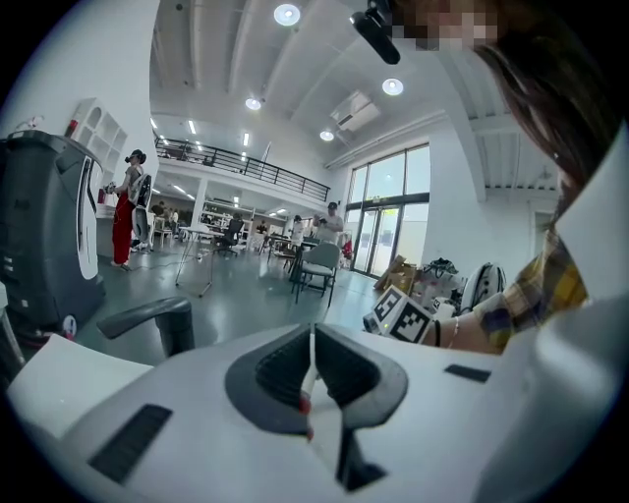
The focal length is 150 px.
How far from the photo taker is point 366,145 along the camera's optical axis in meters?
4.28

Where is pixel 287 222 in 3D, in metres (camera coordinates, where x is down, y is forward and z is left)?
(-1.406, 7.088, 1.212)

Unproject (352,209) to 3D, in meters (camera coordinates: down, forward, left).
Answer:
(-1.642, 5.618, -1.574)

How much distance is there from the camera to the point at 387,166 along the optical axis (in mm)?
4366

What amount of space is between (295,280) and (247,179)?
14.702 ft

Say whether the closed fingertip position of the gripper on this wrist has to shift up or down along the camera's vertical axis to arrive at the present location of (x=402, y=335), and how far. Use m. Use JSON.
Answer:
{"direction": "down", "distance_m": 0.061}

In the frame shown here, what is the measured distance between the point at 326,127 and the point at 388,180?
336.7cm

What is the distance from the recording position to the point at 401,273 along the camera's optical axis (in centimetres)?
317.0

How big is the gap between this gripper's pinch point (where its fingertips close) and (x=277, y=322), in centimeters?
133.0

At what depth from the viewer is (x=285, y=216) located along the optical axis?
732.3 centimetres

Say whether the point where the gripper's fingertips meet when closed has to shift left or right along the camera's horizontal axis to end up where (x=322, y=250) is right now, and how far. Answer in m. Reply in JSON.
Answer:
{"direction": "right", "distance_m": 0.109}

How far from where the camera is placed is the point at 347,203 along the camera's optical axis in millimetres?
5823

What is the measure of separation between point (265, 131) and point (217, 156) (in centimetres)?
220.8

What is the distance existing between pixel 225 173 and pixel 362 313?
574.7 centimetres

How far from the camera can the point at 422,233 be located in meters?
3.40

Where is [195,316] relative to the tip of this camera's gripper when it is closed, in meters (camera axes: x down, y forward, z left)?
(0.481, 0.854, 0.960)

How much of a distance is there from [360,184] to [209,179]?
555.6 cm

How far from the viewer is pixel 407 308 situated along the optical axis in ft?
0.59

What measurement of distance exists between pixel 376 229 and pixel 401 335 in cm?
501.9

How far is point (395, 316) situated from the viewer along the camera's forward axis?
0.583 feet

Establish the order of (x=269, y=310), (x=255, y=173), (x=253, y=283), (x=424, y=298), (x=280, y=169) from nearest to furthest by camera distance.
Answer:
(x=269, y=310)
(x=253, y=283)
(x=424, y=298)
(x=255, y=173)
(x=280, y=169)

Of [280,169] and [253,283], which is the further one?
[280,169]

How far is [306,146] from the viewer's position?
581.8cm

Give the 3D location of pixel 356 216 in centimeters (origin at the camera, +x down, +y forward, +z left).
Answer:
(-132.2, 543.2, -166.8)

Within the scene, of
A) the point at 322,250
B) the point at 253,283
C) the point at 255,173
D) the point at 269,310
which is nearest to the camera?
the point at 269,310

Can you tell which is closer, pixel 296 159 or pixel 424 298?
pixel 424 298

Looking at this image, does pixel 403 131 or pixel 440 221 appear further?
pixel 403 131
